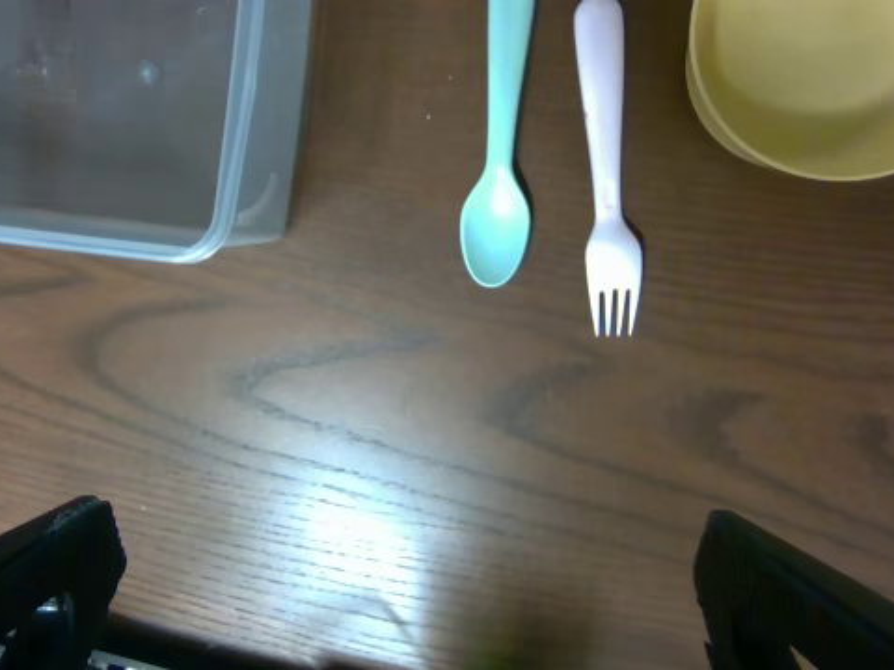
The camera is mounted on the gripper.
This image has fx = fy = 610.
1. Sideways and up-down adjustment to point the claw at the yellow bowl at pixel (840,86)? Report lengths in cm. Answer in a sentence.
The horizontal and vertical correction to target the yellow bowl is 19.6 centimetres right and 6.0 centimetres up.
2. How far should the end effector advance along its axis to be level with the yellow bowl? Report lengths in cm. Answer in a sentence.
Ignoring sideways offset, the yellow bowl is ahead of the fingertips along the gripper's pointing direction by 21.8 centimetres.
